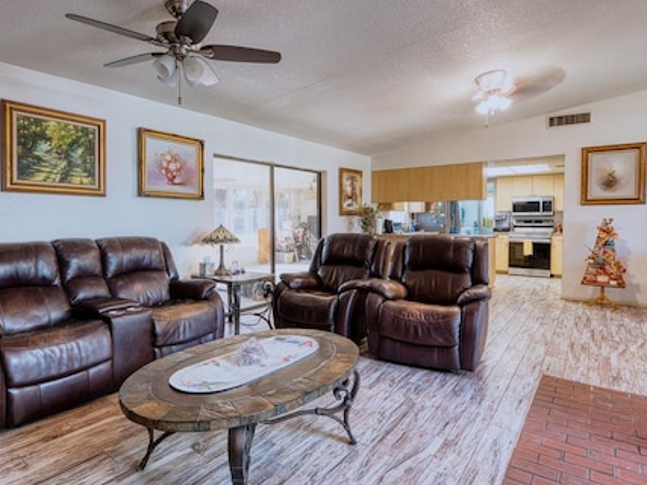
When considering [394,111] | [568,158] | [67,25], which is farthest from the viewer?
[568,158]

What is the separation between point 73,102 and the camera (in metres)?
3.38

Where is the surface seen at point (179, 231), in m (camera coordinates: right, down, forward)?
(-1.67, -0.13, 4.40)

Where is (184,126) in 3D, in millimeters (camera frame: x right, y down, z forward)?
(-1611, -1324, 4362)

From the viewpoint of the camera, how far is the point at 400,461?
2.13 meters

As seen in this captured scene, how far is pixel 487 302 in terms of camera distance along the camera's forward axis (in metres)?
3.36

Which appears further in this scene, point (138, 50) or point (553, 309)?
point (553, 309)

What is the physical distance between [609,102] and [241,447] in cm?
675

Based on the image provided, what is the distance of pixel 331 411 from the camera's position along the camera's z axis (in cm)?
225

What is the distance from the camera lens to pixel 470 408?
274 centimetres

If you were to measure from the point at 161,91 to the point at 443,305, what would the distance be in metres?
3.38

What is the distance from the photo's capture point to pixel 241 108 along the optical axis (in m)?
4.49

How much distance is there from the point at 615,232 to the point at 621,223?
17 centimetres

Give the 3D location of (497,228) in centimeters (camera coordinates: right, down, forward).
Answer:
(367, -32, 885)

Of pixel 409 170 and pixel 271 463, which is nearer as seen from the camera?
pixel 271 463

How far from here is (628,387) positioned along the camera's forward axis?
3.14 meters

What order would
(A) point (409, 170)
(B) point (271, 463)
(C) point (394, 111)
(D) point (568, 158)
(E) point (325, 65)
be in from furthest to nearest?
(A) point (409, 170), (D) point (568, 158), (C) point (394, 111), (E) point (325, 65), (B) point (271, 463)

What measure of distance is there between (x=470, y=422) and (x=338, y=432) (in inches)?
32.9

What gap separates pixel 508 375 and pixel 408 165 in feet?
16.4

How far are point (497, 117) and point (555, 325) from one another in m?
3.18

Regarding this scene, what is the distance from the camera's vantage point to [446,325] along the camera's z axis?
10.5 ft

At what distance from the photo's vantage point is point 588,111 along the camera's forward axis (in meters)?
6.07

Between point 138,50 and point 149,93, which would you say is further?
point 149,93
